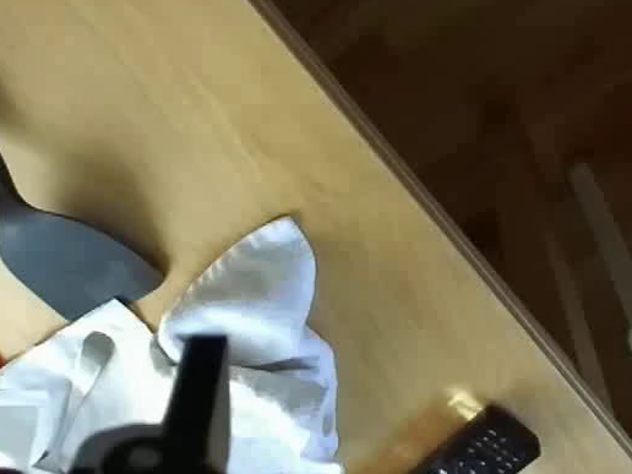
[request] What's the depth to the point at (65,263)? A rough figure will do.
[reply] 661 mm.
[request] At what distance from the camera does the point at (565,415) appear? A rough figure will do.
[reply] 712 mm.
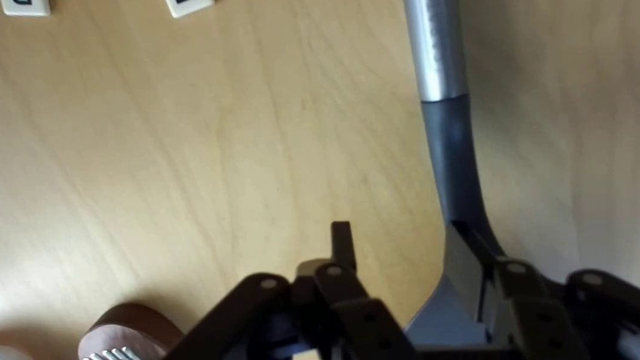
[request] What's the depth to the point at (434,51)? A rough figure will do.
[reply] 150 mm.
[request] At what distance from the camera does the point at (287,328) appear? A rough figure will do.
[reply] 115 mm.
